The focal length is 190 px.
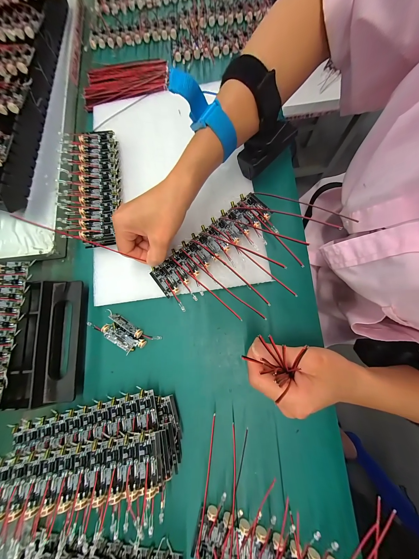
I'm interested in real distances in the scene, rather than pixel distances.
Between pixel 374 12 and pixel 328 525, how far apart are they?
41.3 centimetres

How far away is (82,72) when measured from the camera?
0.333 meters

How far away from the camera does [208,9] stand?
13.31 inches

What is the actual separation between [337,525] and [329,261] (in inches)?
9.85

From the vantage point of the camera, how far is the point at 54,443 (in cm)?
20.0

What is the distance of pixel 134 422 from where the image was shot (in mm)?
197

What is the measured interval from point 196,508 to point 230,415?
0.304 ft

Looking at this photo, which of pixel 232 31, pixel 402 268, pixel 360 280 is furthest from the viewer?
pixel 232 31

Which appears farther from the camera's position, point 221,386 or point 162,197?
point 221,386

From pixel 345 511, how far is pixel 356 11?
41.3 cm

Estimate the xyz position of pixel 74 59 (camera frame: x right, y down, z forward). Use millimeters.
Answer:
(-230, -374, 330)

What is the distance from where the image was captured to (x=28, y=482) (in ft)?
0.591

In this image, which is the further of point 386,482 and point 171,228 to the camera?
point 386,482

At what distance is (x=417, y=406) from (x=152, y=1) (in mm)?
719

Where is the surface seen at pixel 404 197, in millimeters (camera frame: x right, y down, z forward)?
(169, -71, 168)

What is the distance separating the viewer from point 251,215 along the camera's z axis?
240mm

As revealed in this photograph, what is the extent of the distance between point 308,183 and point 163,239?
3.569ft

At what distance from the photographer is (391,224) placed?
18.2 centimetres

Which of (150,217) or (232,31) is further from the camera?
(232,31)

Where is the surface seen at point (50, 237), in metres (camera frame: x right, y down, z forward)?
(-0.205, -0.055, 0.251)

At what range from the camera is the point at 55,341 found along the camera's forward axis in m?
0.233

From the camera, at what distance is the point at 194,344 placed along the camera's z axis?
228 millimetres

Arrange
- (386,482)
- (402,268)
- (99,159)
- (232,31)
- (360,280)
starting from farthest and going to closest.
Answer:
(386,482), (232,31), (99,159), (360,280), (402,268)
